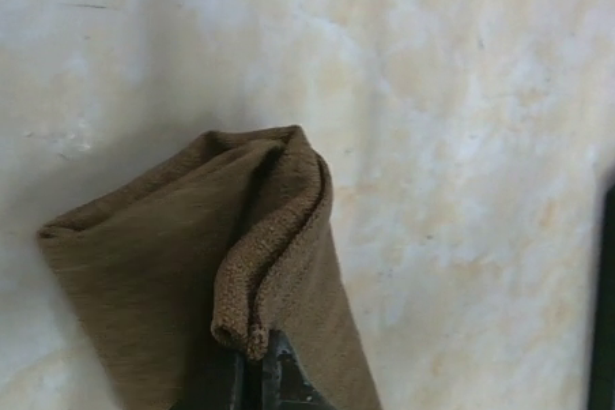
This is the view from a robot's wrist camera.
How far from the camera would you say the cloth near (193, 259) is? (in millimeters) 147 mm.
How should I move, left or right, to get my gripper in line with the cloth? Left.
